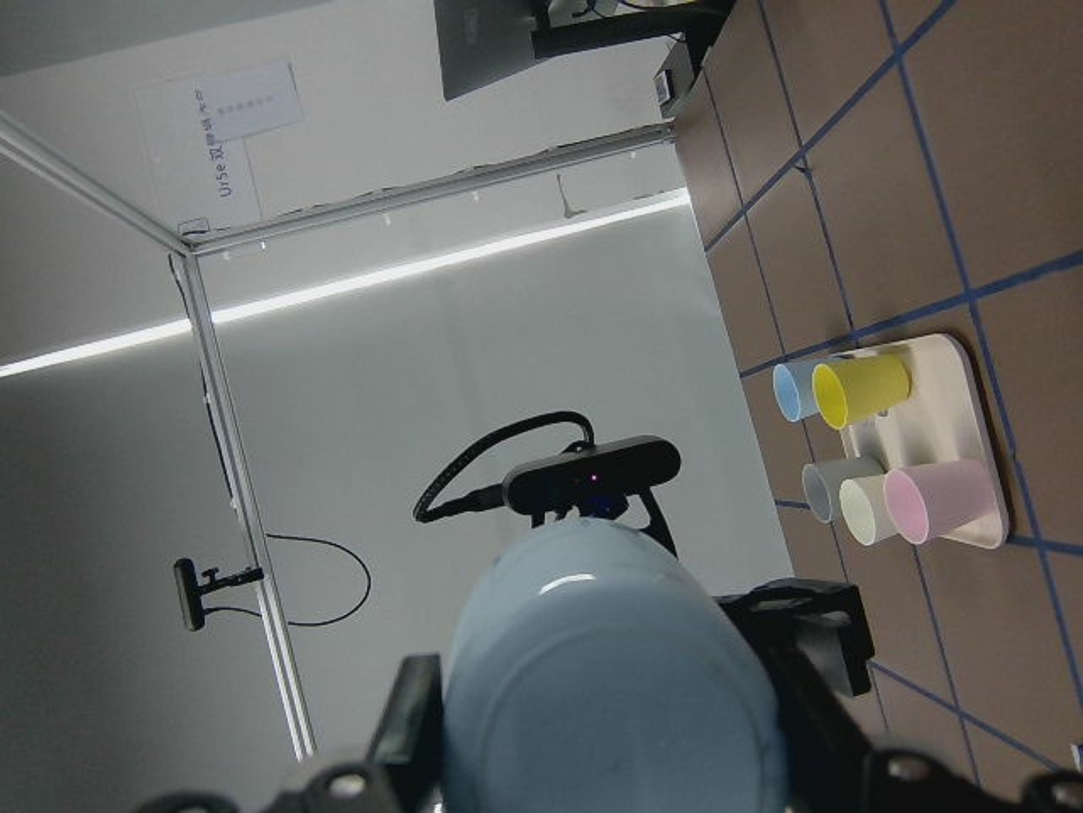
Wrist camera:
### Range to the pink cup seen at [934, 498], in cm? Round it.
75

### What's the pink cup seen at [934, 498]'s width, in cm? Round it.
6

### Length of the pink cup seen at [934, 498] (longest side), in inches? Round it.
4

